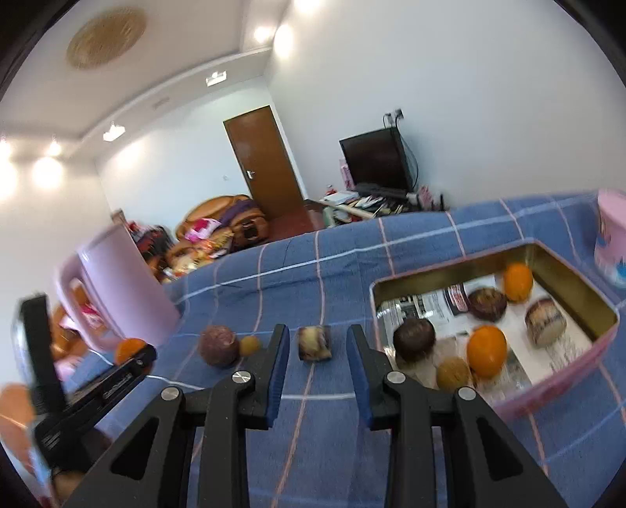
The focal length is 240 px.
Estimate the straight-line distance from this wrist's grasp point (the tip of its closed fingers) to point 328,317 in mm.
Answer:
141

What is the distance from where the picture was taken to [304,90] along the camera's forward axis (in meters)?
2.309

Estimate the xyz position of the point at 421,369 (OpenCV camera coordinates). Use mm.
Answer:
(86, 82, 170)

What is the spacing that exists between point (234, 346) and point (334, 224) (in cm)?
227.2

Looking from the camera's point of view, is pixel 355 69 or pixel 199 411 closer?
pixel 199 411

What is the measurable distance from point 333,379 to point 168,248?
13.874 ft

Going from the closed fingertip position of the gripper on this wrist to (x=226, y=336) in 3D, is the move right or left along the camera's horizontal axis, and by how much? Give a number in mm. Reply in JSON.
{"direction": "left", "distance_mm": 98}

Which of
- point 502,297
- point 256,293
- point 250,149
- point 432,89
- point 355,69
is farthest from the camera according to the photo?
point 250,149

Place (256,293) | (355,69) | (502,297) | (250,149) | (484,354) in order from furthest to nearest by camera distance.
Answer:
(250,149), (355,69), (256,293), (502,297), (484,354)

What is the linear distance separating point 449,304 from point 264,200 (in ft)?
14.056

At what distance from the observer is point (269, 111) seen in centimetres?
363.8

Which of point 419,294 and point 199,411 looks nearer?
point 199,411

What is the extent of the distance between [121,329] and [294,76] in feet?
10.672

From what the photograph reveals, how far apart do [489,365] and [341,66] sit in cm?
222.1

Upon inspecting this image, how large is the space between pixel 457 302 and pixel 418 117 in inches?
55.60

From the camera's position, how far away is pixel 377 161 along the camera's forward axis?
1.548 m

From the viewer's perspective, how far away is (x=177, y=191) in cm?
356.9

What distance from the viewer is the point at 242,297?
33.9 cm

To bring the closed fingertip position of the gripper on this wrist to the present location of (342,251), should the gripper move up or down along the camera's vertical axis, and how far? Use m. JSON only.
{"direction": "up", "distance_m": 0.059}

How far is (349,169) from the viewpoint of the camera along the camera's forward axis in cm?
198.2

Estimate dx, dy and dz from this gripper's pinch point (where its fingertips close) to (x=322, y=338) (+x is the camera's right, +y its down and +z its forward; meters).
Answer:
(0.006, 0.028, 0.089)

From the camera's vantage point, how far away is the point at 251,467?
13.2cm

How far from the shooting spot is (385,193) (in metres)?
1.589

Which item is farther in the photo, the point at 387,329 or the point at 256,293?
the point at 256,293

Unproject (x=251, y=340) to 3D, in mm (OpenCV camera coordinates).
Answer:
(-70, 78, 248)

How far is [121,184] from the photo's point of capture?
311.9 cm

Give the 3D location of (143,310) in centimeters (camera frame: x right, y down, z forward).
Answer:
(-28.3, 6.8, 31.8)
